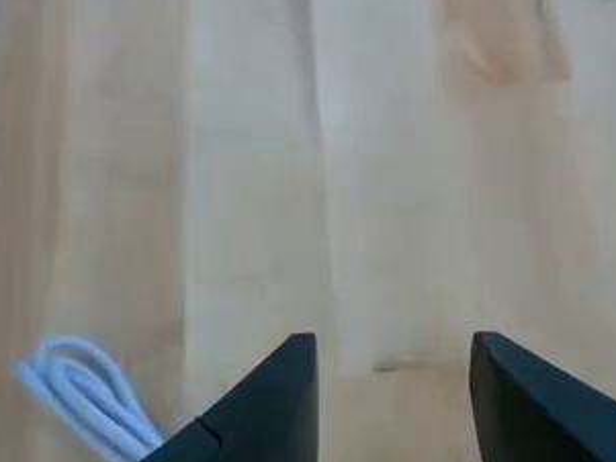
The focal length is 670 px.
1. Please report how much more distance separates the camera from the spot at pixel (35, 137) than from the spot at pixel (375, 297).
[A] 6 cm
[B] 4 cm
B
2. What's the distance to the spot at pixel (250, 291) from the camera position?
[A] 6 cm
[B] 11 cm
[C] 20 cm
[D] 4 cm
C
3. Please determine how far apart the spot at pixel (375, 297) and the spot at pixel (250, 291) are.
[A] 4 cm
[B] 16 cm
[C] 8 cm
A
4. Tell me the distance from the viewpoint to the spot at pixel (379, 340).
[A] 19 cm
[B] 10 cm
A
